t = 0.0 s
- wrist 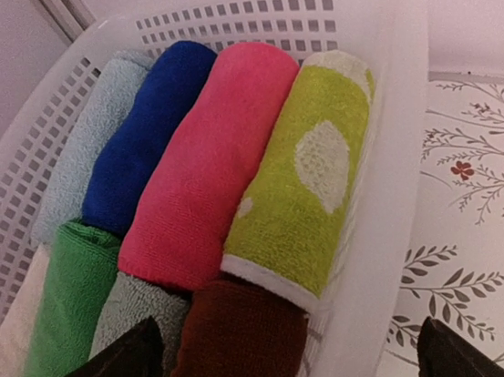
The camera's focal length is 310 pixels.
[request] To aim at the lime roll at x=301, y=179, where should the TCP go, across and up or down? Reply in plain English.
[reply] 5 millimetres to the right and 33 millimetres up to line up with the lime roll at x=301, y=179.
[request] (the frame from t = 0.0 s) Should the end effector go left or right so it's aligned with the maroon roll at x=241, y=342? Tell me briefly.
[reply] Confirmed: left.
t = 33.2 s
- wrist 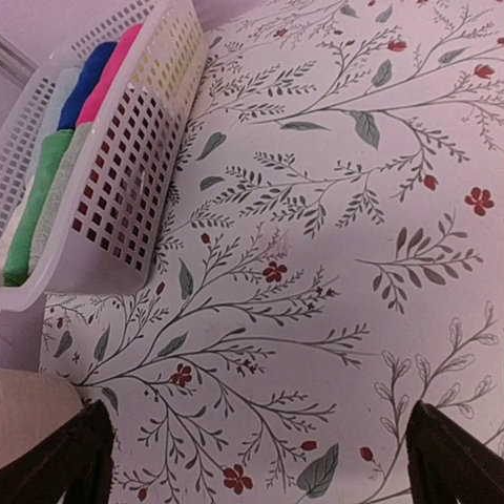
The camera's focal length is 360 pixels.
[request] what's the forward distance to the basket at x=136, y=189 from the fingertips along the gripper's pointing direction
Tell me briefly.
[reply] Around 168 millimetres forward.
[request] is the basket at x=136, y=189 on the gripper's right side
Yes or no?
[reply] No
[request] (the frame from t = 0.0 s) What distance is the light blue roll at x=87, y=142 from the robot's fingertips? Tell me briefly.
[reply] Close to 189 millimetres.
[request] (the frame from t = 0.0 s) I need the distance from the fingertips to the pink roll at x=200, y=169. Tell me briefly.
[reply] roughly 88 millimetres
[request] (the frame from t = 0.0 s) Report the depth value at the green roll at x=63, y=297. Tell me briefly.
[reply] 130 millimetres, roughly.
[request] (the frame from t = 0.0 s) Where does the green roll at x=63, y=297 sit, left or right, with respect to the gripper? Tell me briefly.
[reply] It's left for the green roll at x=63, y=297.
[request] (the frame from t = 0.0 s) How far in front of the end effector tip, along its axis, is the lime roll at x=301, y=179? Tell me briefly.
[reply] I'd say 56 millimetres.
